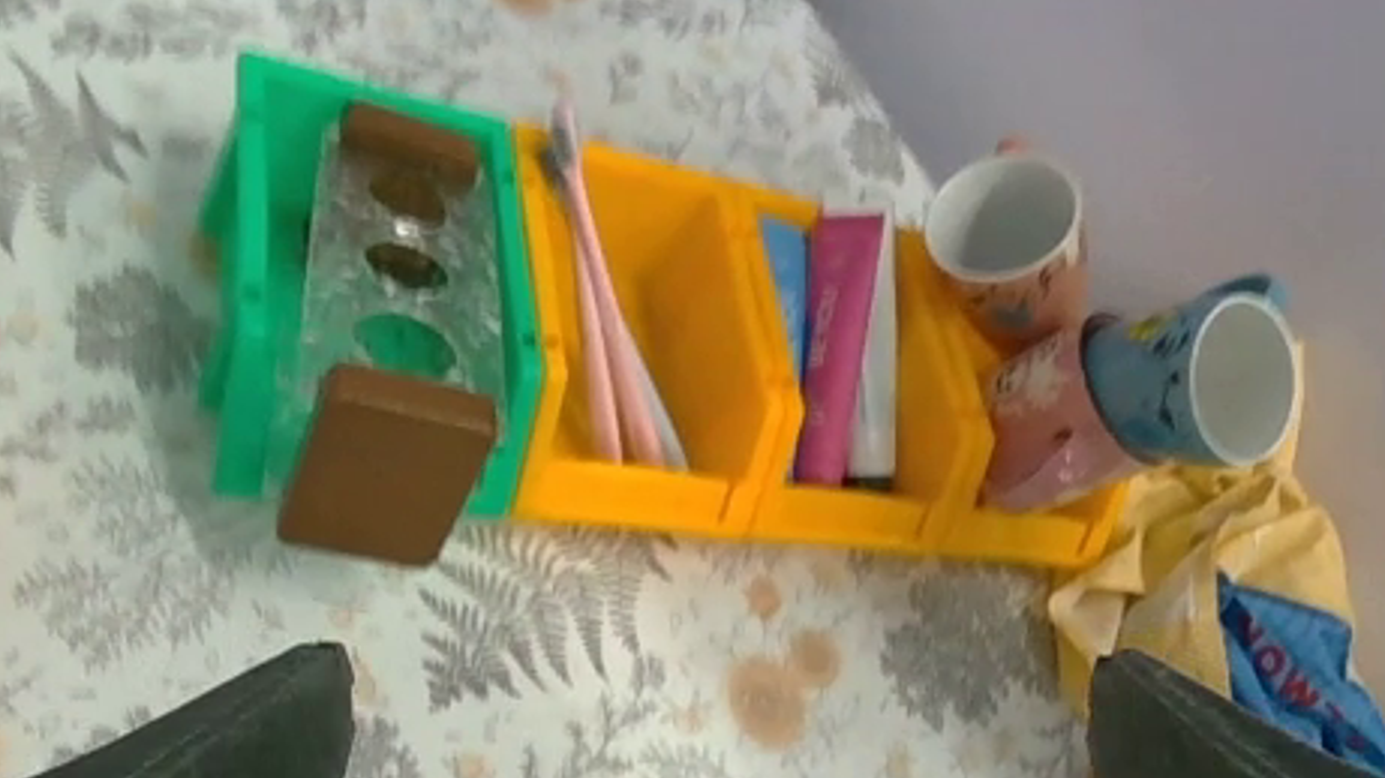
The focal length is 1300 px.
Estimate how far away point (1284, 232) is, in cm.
82.4
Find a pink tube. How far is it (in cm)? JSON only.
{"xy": [842, 247], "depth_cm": 66.8}
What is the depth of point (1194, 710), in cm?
11.9
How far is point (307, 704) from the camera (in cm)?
13.5
